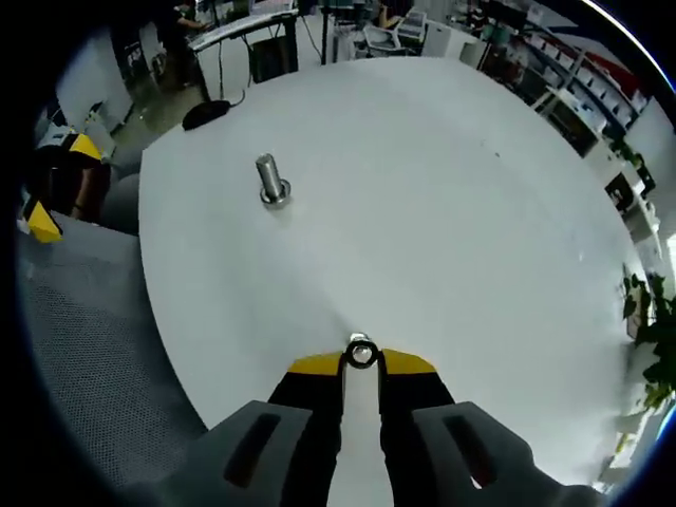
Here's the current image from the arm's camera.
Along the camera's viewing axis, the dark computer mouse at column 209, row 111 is 30.5 centimeters out.
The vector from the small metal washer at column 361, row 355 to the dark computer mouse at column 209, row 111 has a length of 48.1 centimeters.
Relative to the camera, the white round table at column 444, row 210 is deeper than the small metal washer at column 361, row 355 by 13.4 centimeters.
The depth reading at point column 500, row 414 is 15.9 centimeters.
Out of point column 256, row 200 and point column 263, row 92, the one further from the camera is point column 263, row 92.
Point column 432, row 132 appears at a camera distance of 32.2 centimeters.
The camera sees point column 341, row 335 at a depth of 19.1 centimeters.
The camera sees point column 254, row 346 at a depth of 17.9 centimeters.
